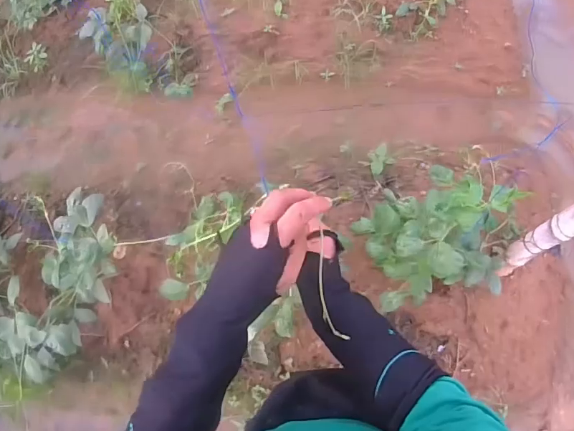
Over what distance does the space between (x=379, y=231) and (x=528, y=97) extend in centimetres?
109.0

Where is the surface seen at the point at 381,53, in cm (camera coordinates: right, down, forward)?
(34.0, -59.9, 151.9)

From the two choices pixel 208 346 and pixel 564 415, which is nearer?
pixel 208 346

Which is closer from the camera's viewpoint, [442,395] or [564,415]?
[442,395]

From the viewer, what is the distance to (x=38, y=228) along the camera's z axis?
1352 millimetres

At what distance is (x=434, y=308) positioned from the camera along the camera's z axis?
3.869ft

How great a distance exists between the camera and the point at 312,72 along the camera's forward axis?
1.525 metres

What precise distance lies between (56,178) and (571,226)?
1.625 m

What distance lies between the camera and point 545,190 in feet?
4.386

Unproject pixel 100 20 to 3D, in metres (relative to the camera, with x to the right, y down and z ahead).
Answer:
(-0.705, -0.755, 1.458)

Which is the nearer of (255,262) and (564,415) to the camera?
(255,262)

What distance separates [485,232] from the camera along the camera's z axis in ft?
3.601

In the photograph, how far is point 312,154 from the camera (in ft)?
4.809

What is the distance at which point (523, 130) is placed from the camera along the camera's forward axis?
1.469 meters

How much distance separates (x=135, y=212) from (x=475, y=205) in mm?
1031

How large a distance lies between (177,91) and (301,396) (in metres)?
1.278

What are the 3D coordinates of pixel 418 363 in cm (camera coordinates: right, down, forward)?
(13.0, 14.5, 40.6)

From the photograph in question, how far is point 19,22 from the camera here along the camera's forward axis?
1516 mm

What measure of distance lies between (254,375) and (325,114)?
883mm

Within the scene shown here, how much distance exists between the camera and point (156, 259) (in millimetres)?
1260

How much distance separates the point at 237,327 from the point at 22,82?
1.774m
